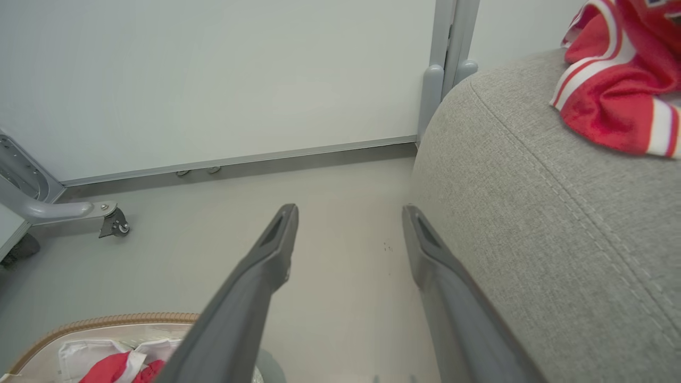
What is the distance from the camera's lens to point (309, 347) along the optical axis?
0.415 metres

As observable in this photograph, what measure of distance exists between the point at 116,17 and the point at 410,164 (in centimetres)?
66.4

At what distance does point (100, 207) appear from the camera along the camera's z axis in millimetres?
586

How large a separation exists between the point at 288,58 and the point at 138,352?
0.535m

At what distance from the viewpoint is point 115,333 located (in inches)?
12.81

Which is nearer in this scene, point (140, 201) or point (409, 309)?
point (409, 309)

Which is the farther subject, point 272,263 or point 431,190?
point 431,190

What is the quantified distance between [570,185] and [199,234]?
2.156 feet

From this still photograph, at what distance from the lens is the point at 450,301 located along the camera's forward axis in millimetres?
68

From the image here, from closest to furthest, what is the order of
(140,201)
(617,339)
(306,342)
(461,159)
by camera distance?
(617,339) < (461,159) < (306,342) < (140,201)

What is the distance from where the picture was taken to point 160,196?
709 millimetres

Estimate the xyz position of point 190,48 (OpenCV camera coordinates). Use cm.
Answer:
(-28.0, -30.0, 46.8)

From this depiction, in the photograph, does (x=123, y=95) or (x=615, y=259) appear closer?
(x=615, y=259)

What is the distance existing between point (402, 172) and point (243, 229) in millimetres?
418

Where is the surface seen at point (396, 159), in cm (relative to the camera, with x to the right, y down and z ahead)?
(14.9, -14.0, 70.5)

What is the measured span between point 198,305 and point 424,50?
25.71 inches

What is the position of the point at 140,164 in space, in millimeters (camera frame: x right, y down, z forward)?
(-509, -116, 641)

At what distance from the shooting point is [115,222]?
59.1 cm

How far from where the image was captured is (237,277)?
0.076 metres

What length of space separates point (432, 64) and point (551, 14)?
0.734 ft

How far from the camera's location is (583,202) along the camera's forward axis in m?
0.142

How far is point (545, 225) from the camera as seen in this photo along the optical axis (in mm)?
154

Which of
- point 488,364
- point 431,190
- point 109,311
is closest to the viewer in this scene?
point 488,364
